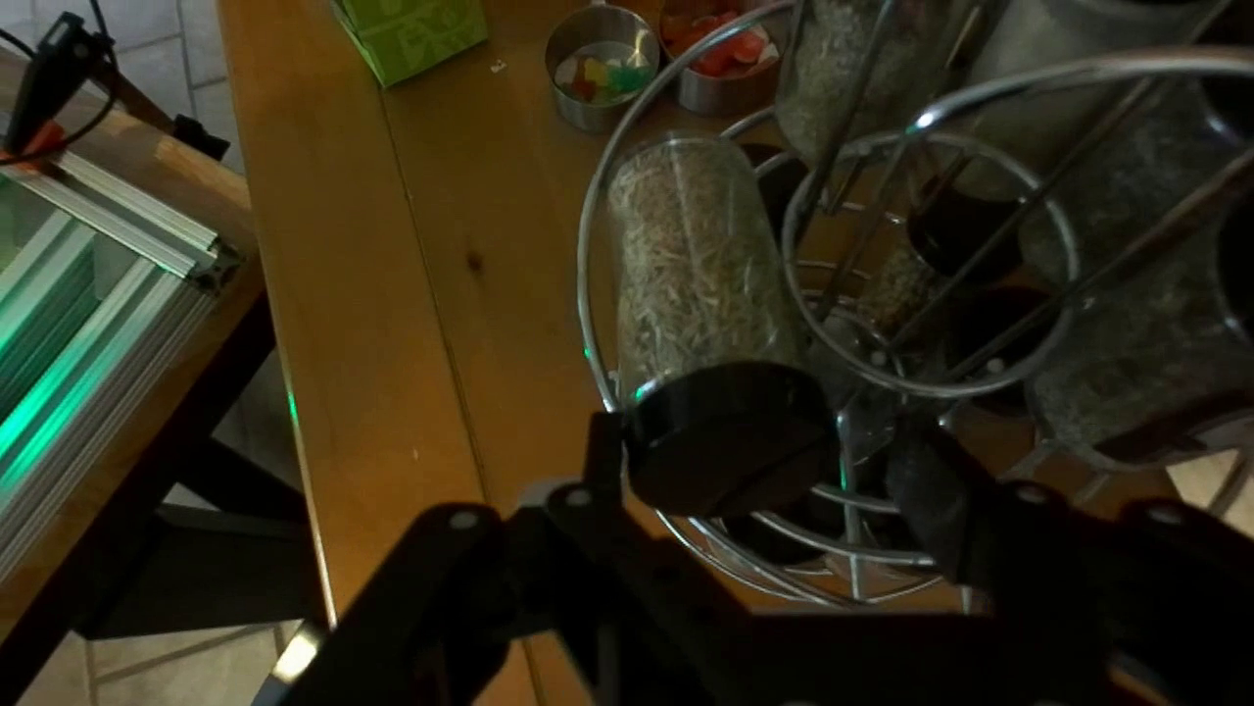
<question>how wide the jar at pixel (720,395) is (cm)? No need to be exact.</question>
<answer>4</answer>
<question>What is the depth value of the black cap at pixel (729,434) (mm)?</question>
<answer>138</answer>
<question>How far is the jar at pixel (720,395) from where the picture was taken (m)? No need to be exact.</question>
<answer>0.14</answer>
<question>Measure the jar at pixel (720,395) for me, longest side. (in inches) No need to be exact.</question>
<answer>4</answer>
